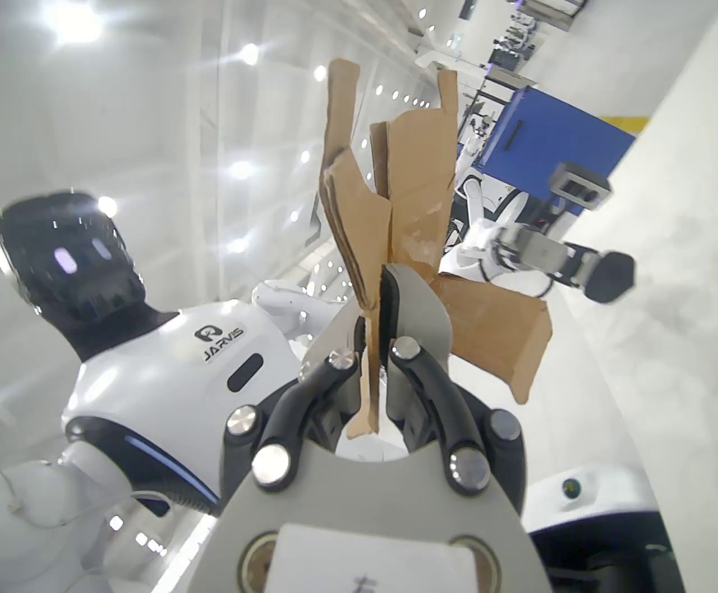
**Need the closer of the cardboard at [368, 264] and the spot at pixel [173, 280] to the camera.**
cardboard at [368, 264]

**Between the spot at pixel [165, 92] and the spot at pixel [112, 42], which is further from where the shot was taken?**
spot at pixel [165, 92]

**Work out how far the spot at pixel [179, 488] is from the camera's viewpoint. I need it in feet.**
1.0

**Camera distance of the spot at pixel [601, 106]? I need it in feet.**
7.7

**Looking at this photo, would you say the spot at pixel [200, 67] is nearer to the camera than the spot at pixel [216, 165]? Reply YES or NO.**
YES

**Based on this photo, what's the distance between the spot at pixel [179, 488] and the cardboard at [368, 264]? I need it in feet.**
1.4

